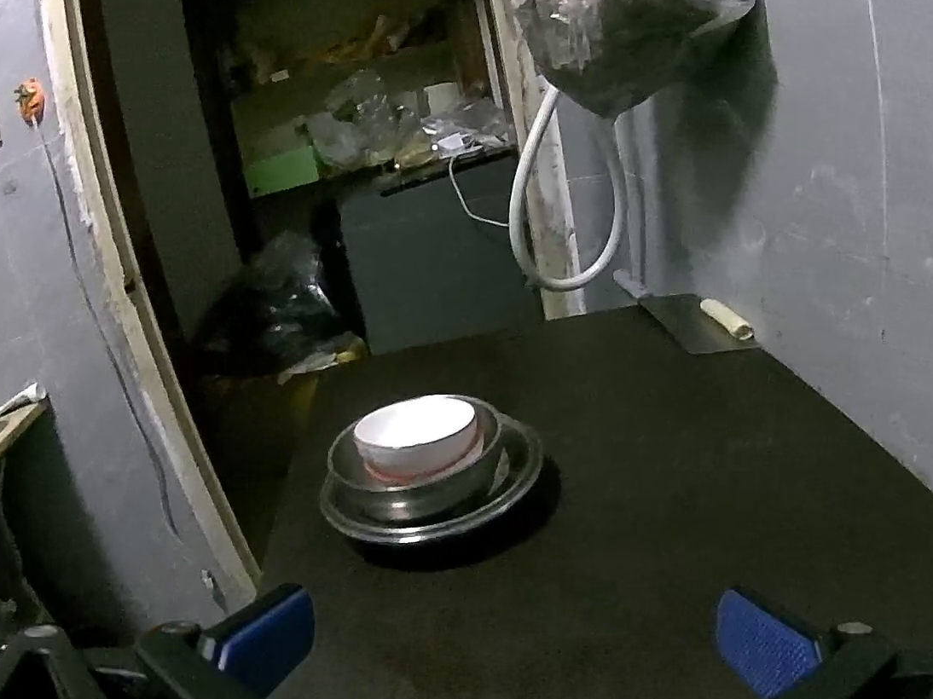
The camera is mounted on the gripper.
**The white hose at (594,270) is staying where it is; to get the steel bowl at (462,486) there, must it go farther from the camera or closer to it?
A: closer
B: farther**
B

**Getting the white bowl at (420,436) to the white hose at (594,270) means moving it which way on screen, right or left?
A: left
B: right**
B

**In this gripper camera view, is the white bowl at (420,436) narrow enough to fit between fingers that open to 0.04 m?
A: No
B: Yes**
A

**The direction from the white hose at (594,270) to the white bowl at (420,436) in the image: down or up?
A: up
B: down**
B

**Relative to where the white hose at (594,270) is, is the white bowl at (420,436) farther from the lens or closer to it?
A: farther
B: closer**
B

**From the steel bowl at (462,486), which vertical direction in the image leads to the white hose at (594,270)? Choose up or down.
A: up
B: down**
A

